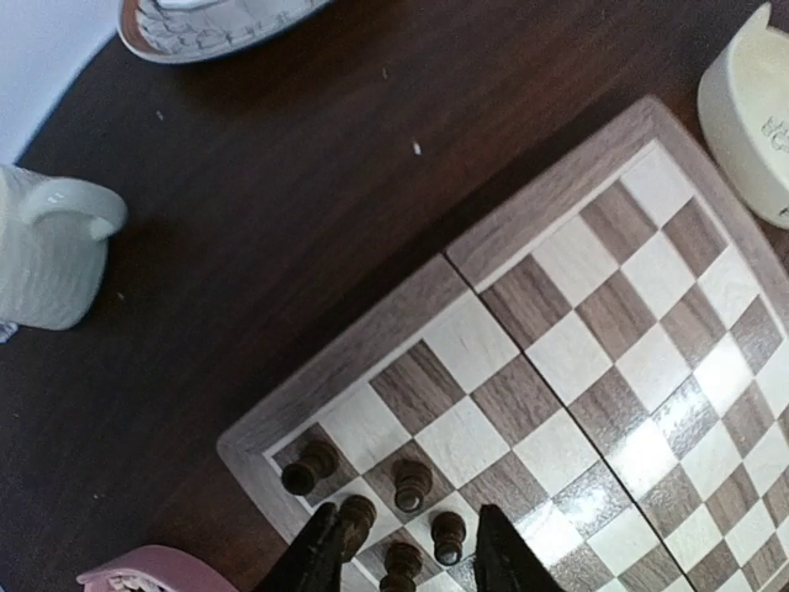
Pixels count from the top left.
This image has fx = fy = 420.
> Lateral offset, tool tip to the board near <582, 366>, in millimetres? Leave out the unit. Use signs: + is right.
74
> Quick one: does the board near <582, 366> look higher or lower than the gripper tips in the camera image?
higher
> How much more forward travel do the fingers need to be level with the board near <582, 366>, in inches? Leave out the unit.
3.1
